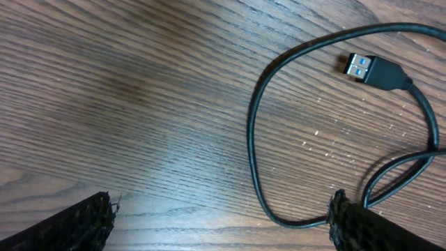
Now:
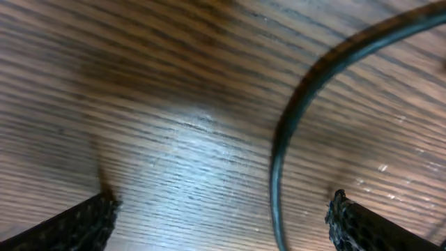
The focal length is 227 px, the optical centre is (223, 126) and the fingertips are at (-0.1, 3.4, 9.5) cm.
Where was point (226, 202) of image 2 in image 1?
[220, 160]
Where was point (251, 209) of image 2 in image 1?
[237, 165]
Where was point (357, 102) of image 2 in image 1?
[292, 89]
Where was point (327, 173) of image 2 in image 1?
[282, 137]
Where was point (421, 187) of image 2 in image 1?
[343, 147]
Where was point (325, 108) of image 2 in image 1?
[274, 93]
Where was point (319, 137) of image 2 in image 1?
[274, 111]
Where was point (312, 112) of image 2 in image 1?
[268, 96]
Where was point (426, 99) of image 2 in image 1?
[330, 87]
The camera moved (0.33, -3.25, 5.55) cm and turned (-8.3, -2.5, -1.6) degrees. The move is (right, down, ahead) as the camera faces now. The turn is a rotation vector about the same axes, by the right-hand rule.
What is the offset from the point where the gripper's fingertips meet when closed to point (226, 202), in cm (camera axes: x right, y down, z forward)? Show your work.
In image 1: (220, 160)
Lens distortion: small
Corrected for the turn = (220, 160) rotated by (8.3, 2.5, 1.6) degrees = (229, 127)
Disparity in y = 127 - 202 = -75 px
Pixels from centre = 127 - 126 = 1 px
Depth = (focal length * move down - pixels from centre * move ahead) / disparity = (227 * (-3.25) - 1 * 5.55) / (-75) = (-737.75 - 5.55) / (-75) = -743.3 / (-75) = 9.9 cm
Right of the camera = (x - centre x) * depth / focal length = (226 - 223) * 9.9 / 227 = 0.1 cm
Down from the camera = (y - centre y) * depth / focal length = (202 - 126) * 9.9 / 227 = 3.3 cm
Offset = (right, down, depth) - fingertips = (0.1, 3.3, 9.9) - (-0.1, 3.4, 9.5) = (0.2, -0.1, 0.4) cm
Between the fingers? yes
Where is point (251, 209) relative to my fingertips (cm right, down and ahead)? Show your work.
In image 1: (237, 165)
Lens distortion: small
Corrected for the turn = (237, 165) rotated by (8.3, 2.5, 1.6) degrees = (246, 132)
Disparity in y = 132 - 209 = -77 px
Pixels from centre = 132 - 126 = 6 px
Depth = (focal length * move down - pixels from centre * move ahead) / disparity = (227 * (-3.25) - 6 * 5.55) / (-77) = (-737.75 - 33.3) / (-77) = -771.05 / (-77) = 10.0 cm
Right of the camera = (x - centre x) * depth / focal length = (251 - 223) * 10.0 / 227 = 1.2 cm
Down from the camera = (y - centre y) * depth / focal length = (209 - 126) * 10.0 / 227 = 3.7 cm
Offset = (right, down, depth) - fingertips = (1.2, 3.7, 10.0) - (-0.1, 3.4, 9.5) = (1.3, 0.3, 0.5) cm
Between the fingers? yes
